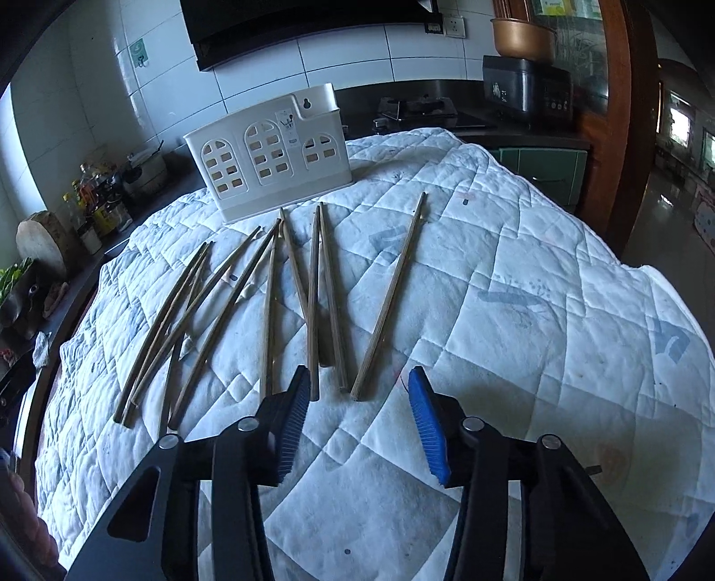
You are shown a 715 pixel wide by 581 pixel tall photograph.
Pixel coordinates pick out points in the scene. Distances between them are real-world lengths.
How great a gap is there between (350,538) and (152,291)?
0.331 meters

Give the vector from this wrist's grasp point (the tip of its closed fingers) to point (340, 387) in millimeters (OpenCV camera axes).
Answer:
(-10, 12, 27)

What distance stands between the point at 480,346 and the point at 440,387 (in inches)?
1.50

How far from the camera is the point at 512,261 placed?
20.1cm

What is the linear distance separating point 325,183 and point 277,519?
35.2 centimetres

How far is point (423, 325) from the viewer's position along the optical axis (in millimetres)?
177

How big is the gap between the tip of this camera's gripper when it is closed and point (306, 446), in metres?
0.051

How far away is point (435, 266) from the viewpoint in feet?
0.695

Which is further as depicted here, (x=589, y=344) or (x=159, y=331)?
(x=159, y=331)

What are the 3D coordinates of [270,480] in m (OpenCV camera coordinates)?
(-0.025, 0.050, 0.064)

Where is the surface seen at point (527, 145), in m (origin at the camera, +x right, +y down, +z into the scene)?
(0.465, -0.432, 0.548)

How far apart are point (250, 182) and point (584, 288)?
37.6 centimetres

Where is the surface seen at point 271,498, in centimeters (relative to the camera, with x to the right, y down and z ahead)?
(-4.6, 10.5, 11.6)

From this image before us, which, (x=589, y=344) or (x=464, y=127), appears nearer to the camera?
(x=589, y=344)

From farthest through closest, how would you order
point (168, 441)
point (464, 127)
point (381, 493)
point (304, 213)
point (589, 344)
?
1. point (464, 127)
2. point (304, 213)
3. point (589, 344)
4. point (381, 493)
5. point (168, 441)

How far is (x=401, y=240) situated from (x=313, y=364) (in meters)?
0.139

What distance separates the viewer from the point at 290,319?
202 millimetres

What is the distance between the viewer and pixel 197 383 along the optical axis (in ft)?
0.573

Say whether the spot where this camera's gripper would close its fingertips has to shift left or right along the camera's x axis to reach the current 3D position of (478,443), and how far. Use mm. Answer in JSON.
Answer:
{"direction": "right", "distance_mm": 34}

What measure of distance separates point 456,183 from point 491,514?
1.113 ft

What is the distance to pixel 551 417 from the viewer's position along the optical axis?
117 mm

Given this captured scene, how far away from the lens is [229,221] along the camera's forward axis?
342 mm

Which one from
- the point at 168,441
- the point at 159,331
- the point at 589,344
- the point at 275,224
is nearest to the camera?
the point at 168,441

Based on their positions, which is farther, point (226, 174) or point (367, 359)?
point (226, 174)

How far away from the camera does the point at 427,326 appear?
17.6 centimetres

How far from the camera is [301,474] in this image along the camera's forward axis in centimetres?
12.5

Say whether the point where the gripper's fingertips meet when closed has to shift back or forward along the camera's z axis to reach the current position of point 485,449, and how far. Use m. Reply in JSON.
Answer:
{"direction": "back", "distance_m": 0.066}
